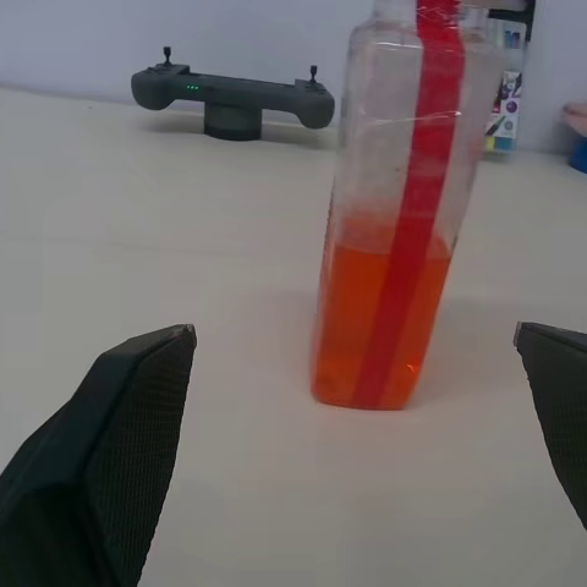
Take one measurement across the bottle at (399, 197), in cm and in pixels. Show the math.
Real size: about 4.3 cm
Opposite edges: (332, 184), (465, 211)
Size in pixels = sqrt((465 - 332)^2 + (211 - 184)^2) = 136 px
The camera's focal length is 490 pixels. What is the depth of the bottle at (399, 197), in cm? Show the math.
Depth = focal length * real size / size in pixels = 490 * 4.3 / 136 = 15.5 cm
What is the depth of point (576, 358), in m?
0.08
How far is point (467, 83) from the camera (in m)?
0.13
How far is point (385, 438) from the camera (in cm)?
18.1
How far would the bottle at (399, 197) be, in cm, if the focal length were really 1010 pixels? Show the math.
Depth = focal length * real size / size in pixels = 1010 * 4.3 / 136 = 31.9 cm
